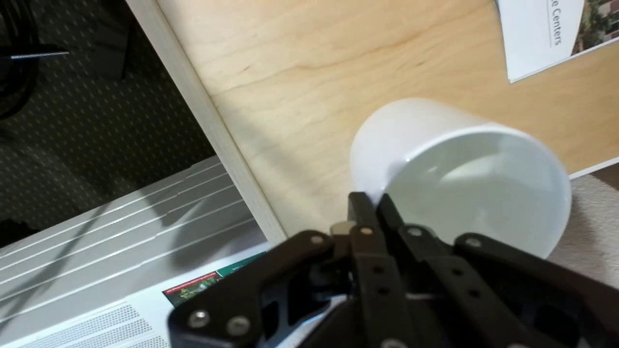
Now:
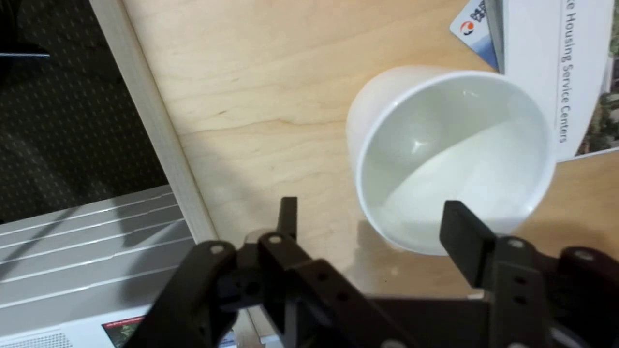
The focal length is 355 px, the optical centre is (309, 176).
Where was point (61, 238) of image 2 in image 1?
[101, 231]
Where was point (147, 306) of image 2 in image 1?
[198, 270]
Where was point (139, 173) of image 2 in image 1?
[157, 164]
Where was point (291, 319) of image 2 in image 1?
on the gripper
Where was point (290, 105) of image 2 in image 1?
[306, 50]
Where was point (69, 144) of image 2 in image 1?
[86, 147]
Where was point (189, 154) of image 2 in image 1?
[222, 112]
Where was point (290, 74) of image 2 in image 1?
[302, 21]
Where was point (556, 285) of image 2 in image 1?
on the gripper
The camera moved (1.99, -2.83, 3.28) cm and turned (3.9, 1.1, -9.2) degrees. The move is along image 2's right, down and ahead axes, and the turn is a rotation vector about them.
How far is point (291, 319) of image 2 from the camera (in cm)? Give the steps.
Match in image 1: it moves with the camera, so can't triangulate
Estimated depth ~ 10.1 cm
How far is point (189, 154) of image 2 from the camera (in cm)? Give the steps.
Match in image 1: (222, 112)
Lens distortion: small
Corrected for the turn = (222, 112) rotated by (-3.9, -1.1, 9.2) degrees = (225, 123)
Disparity in x = 225 - 189 = 36 px
Pixels from centre = 225 - 309 = -84 px
Depth = (focal length * move right - pixels from centre * move ahead) / disparity = (355 * 1.99 - (-84) * 3.28) / 36 = (706.45 - (-275.52)) / 36 = 981.97 / 36 = 27.3 cm
